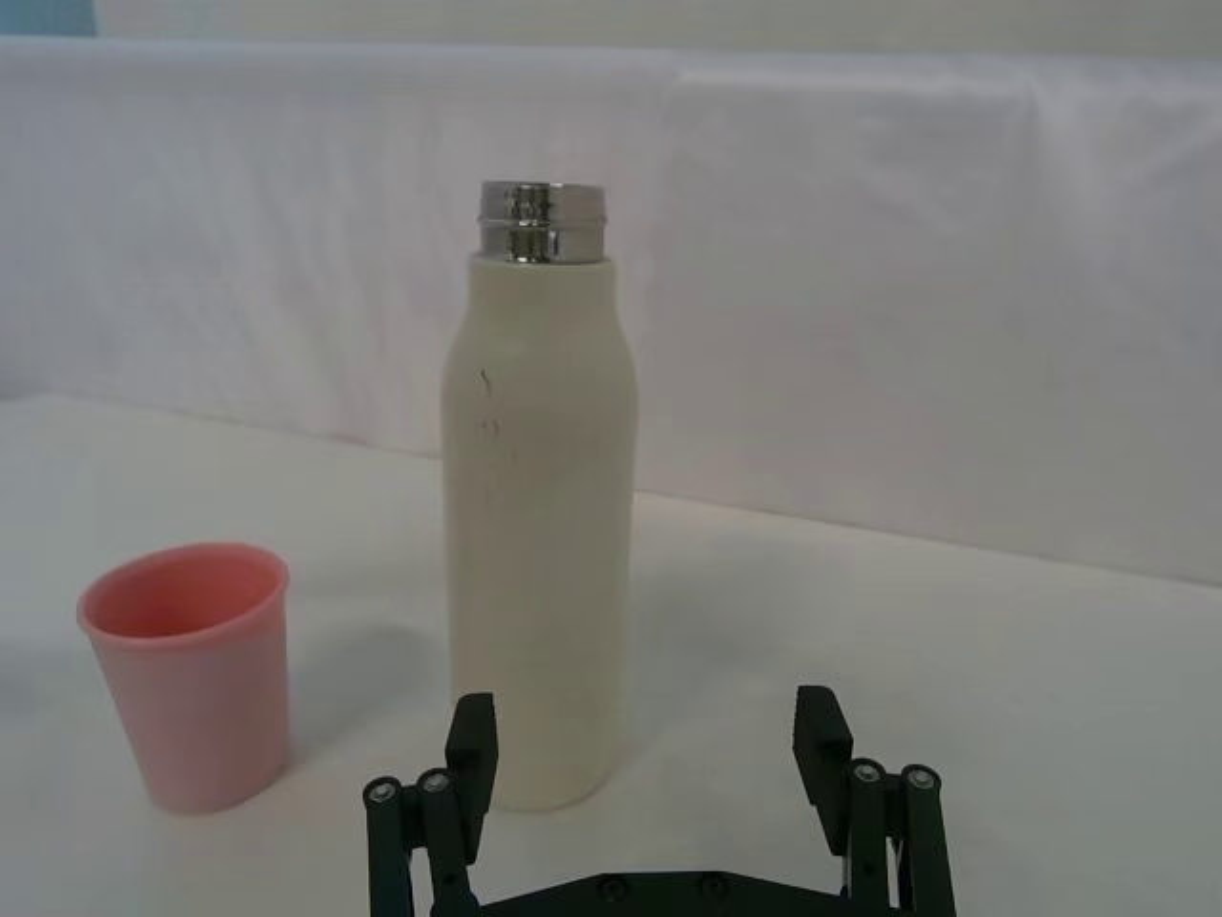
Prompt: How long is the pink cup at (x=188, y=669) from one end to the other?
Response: about 10.0 centimetres

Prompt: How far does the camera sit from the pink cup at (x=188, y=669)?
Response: about 25.0 centimetres

